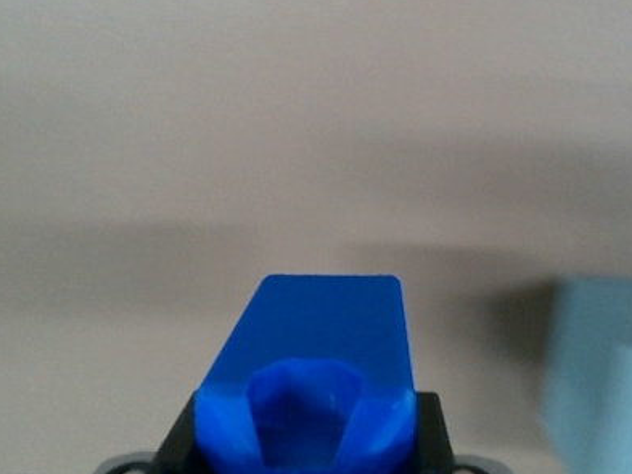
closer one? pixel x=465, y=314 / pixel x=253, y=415 pixel x=253, y=415
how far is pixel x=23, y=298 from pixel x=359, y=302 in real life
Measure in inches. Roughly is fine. 9
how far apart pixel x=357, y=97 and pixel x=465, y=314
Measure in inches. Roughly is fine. 5
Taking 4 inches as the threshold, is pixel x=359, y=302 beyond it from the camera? yes
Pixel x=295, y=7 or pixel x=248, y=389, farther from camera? pixel x=295, y=7
